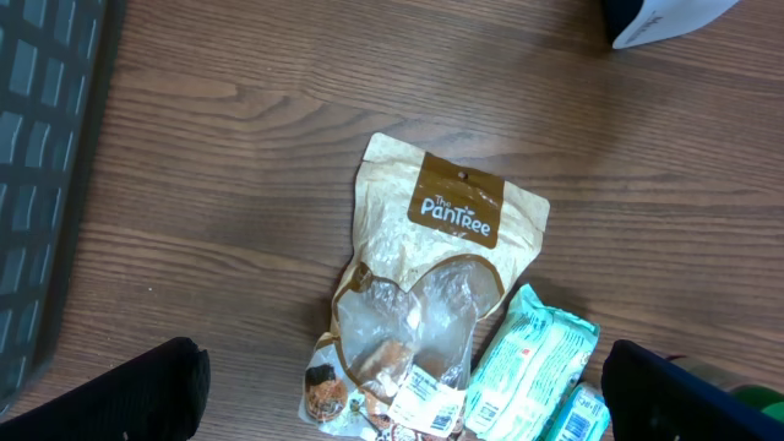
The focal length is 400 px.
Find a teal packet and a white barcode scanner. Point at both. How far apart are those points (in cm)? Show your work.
Teal packet: at (534, 359), depth ≈ 30.2 cm
White barcode scanner: at (643, 22), depth ≈ 29.1 cm
Offset across the image ≈ 26.4 cm
Depth offset = 30.2 - 29.1 = 1.1 cm
Total distance = sqrt(offset across the image^2 + depth offset^2) = sqrt(26.4^2 + 1.1^2) = 26.4 cm
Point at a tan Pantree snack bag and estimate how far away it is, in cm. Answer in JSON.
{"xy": [450, 224], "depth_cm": 28.5}
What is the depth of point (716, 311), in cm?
34.2
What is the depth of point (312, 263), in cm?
31.1
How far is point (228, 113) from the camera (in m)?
0.303
